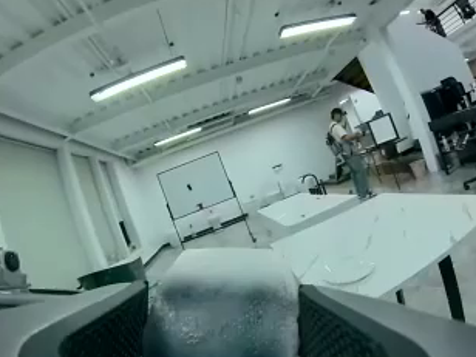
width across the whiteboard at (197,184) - 119.0 centimetres
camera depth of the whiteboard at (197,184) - 430.1 centimetres
